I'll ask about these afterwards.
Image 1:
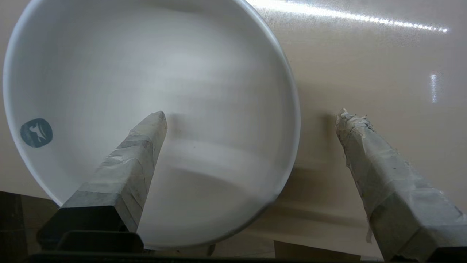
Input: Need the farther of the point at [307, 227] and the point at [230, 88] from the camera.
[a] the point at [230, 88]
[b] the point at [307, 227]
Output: [b] the point at [307, 227]
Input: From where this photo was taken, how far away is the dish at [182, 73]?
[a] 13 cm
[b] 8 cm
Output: [a] 13 cm
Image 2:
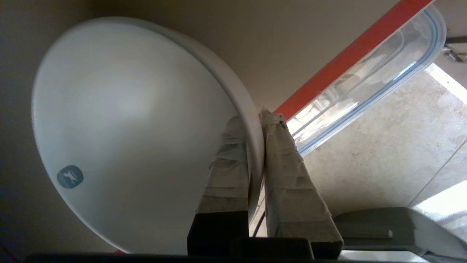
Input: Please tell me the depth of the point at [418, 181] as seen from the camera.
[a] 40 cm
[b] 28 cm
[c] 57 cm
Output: [c] 57 cm
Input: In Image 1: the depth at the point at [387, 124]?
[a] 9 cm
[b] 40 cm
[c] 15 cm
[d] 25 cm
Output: [c] 15 cm
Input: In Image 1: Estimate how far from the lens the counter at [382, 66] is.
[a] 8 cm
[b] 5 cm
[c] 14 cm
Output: [c] 14 cm
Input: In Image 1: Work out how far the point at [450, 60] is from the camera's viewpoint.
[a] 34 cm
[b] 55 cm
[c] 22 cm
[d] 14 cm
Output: [d] 14 cm
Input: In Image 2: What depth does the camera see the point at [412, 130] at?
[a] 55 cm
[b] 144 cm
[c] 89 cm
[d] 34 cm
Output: [a] 55 cm
